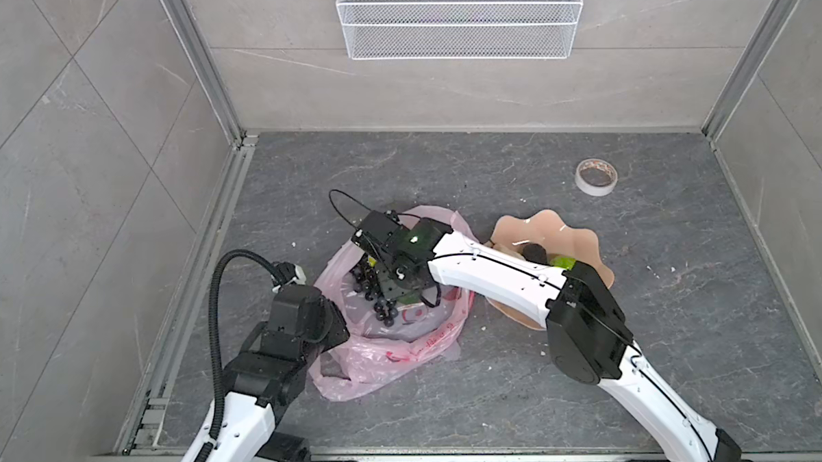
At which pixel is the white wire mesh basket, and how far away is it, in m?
(382, 22), 0.894 m
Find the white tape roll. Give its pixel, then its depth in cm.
(581, 186), 110.9 cm
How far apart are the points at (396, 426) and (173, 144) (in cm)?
69.4
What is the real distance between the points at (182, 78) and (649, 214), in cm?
102.6
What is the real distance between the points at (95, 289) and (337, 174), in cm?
50.6
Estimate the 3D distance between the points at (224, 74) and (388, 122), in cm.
38.8
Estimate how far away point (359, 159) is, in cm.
117.5
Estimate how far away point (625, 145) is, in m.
1.205
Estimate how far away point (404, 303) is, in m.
0.922
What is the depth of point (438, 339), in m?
0.854
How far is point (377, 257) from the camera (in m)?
0.760
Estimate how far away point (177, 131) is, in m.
1.013
